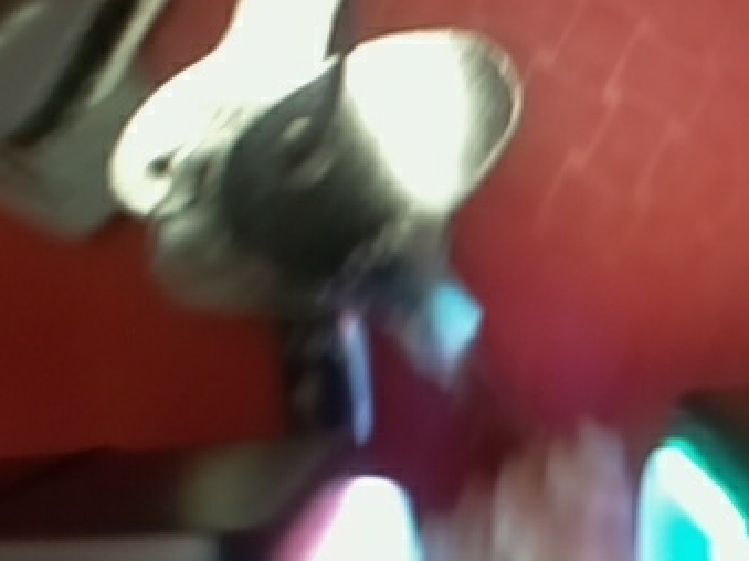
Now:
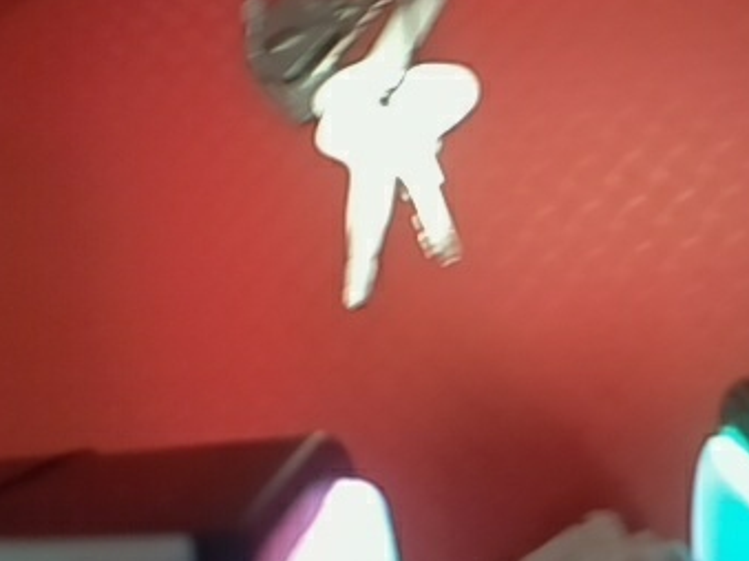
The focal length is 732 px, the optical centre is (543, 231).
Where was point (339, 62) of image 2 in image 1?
[152, 61]
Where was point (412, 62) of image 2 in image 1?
[345, 38]
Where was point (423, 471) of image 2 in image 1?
out of view
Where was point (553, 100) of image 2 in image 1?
[695, 76]
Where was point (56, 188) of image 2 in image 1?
out of view
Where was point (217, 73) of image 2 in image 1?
out of view
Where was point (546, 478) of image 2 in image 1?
out of view
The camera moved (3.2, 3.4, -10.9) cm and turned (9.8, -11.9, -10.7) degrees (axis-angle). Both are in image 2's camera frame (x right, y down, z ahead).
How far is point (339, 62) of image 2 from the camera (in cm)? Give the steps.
In image 1: (152, 61)
Lens distortion: too large to triangulate
Depth by eye ≈ 18.8 cm
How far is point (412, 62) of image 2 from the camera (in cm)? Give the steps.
In image 1: (345, 38)
Lens distortion: small
Without the rotation = (345, 38) rotated by (-9.8, 11.9, 10.7) degrees = (530, 153)
Parallax in x = 530 - 412 = 118 px
Pixels from centre = 530 - 543 = -13 px
Depth = (focal length * move right - pixels from centre * move ahead) / parallax = (732 * 3.2 - (-13) * (-10.9)) / 118 = (2342.4 - 141.7) / 118 = 2200.7 / 118 = 18.6 cm
